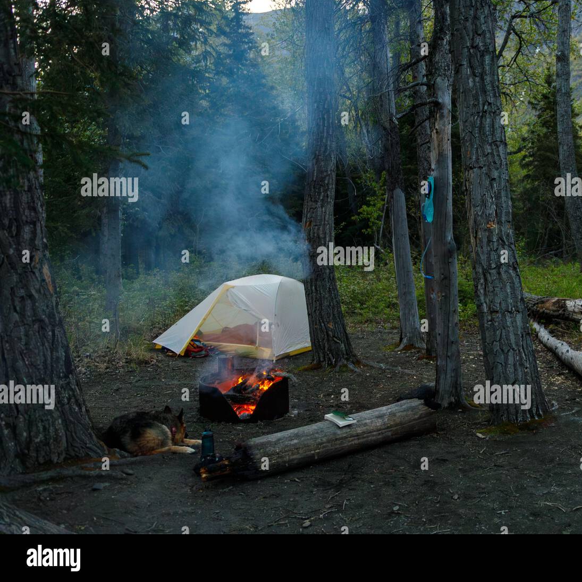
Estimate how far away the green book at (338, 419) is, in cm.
564.8
